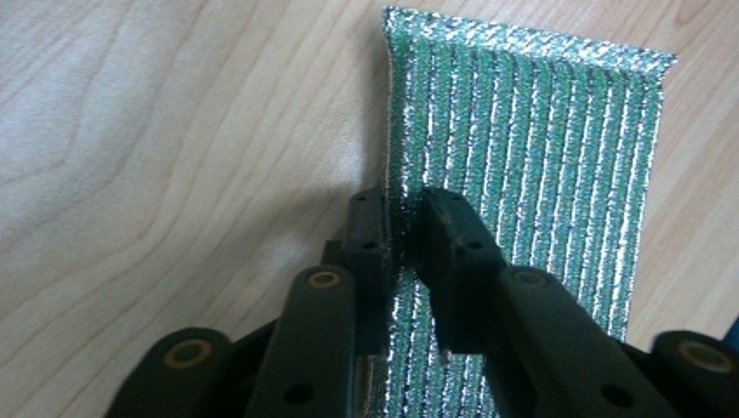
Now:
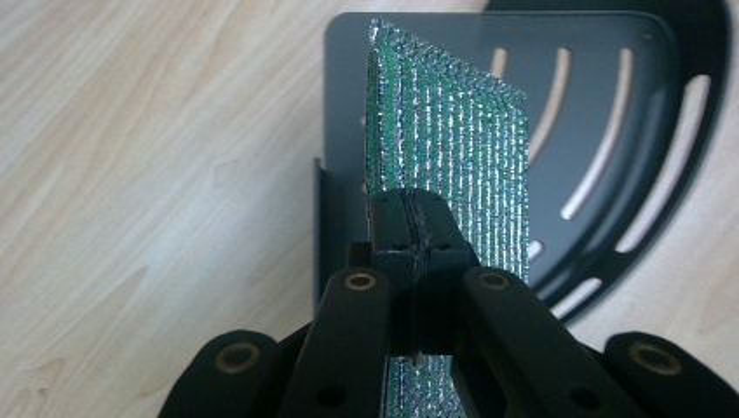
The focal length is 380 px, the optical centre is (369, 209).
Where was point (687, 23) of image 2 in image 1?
out of view
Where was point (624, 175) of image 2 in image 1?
out of view
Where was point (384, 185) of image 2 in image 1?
moved
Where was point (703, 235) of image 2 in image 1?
out of view
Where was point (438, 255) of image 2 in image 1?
on the gripper
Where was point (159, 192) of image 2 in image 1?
out of view
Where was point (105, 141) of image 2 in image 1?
out of view
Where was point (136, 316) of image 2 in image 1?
out of view
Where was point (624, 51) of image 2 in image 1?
out of view
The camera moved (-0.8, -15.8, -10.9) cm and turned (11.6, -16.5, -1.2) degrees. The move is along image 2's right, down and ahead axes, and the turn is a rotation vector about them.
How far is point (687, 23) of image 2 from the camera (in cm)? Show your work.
Match in image 1: out of view, so can't triangulate
Depth by eye ≈ 22.1 cm
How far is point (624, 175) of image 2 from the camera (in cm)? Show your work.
Match in image 1: out of view, so can't triangulate
Depth by eye ≈ 22.9 cm
